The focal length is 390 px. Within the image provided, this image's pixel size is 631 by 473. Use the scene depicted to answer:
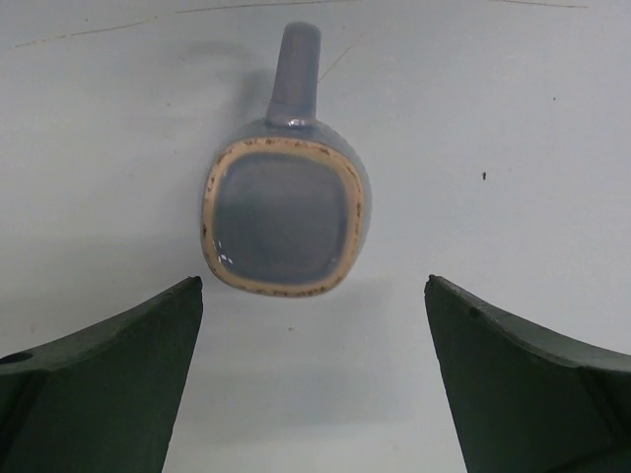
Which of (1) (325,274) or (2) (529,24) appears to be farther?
(2) (529,24)

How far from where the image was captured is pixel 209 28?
0.172m

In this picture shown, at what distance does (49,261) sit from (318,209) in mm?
161

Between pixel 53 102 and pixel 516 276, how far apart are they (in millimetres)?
242

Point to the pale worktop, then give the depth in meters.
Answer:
(513, 118), 0.187 meters

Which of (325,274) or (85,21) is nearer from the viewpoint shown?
(325,274)

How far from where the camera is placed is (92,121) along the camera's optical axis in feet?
0.580

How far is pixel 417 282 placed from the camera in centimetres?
20.1

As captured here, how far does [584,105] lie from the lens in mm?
188

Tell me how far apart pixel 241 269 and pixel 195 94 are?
0.114 m

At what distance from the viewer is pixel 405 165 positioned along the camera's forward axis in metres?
0.189

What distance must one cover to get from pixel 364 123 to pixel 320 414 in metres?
0.157

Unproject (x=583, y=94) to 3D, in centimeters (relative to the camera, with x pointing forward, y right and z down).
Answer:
(18.6, 12.9, -7.1)

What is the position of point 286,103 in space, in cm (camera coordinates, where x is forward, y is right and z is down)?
(17.8, -1.5, -6.3)

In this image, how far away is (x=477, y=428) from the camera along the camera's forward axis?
0.101 metres

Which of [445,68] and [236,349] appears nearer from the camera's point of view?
[445,68]

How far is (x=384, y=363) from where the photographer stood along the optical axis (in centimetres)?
20.9

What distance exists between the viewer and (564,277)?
0.205 metres
